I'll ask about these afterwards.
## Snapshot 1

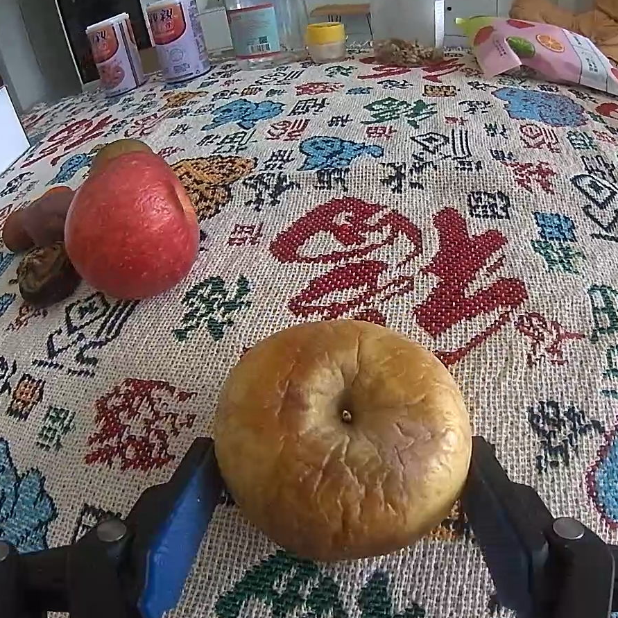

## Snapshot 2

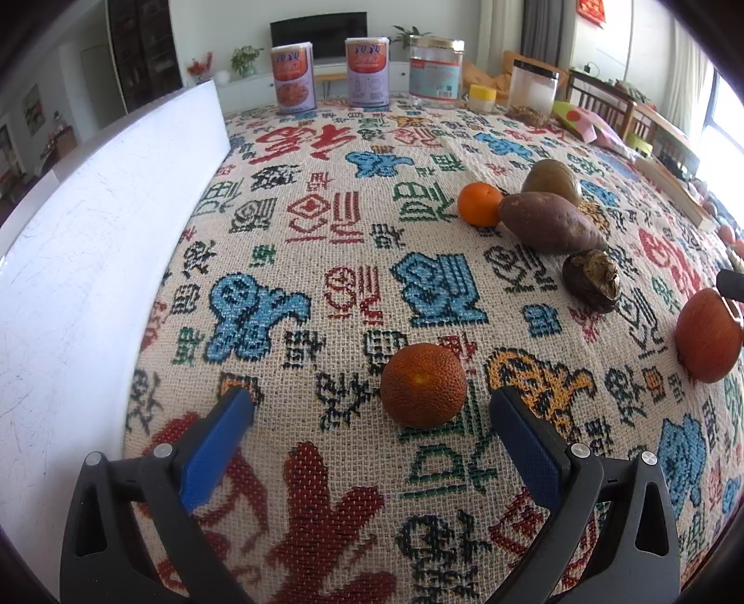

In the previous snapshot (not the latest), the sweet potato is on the left.
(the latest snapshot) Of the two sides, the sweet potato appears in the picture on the right.
